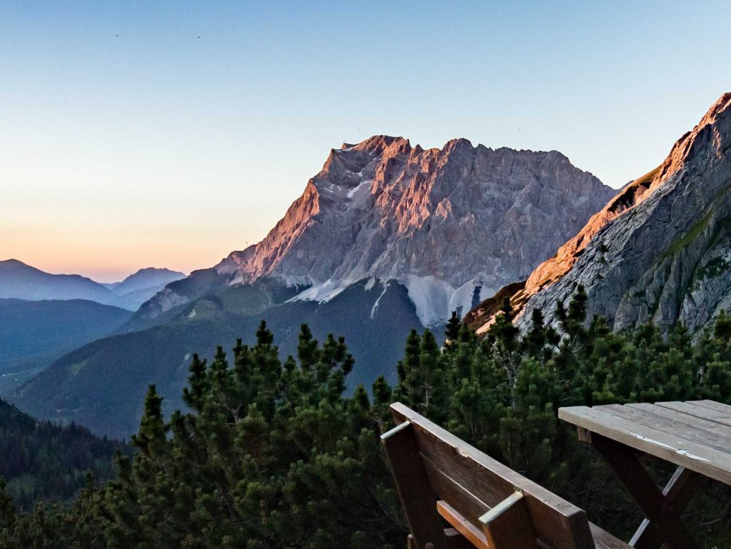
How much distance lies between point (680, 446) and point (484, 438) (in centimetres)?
408

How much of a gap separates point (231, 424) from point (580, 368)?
12.4 feet

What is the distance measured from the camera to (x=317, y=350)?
34.2ft

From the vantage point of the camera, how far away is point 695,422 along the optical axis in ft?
16.7

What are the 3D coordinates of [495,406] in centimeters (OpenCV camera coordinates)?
(132, 130, 830)

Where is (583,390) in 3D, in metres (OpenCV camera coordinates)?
(2.27, 1.19, 8.54)

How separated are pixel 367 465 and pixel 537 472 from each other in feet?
5.44

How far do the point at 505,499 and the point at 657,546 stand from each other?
10.1 feet

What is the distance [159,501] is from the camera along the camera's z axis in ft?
32.4

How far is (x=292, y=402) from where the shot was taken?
388 inches

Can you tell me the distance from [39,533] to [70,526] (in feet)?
1.48

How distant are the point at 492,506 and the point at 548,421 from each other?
4.58 m

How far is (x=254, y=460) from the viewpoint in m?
9.18

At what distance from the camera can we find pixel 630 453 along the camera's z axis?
5.76 meters

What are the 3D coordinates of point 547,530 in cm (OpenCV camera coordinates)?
(67, 93, 304)

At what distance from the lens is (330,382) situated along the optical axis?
992 centimetres

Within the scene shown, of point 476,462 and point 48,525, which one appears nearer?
point 476,462

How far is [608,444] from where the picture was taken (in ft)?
18.7

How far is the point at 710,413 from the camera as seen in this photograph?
17.9 feet
